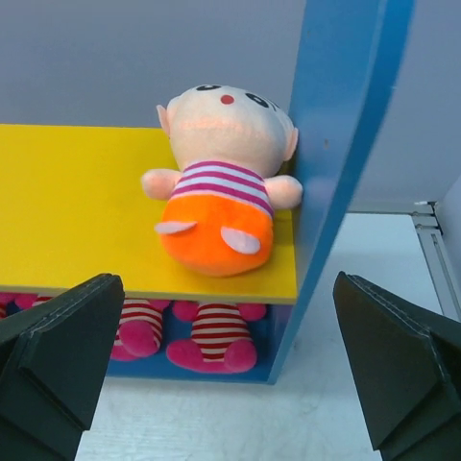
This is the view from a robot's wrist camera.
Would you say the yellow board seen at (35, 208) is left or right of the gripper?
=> left
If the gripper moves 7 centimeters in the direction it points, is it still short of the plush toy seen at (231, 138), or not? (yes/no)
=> Yes.
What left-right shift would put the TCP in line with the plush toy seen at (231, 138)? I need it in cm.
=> 0.5 to the right
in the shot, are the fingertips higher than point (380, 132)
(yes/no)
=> No.
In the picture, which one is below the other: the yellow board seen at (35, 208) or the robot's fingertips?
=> The robot's fingertips.
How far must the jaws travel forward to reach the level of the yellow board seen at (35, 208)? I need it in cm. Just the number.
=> 15.9
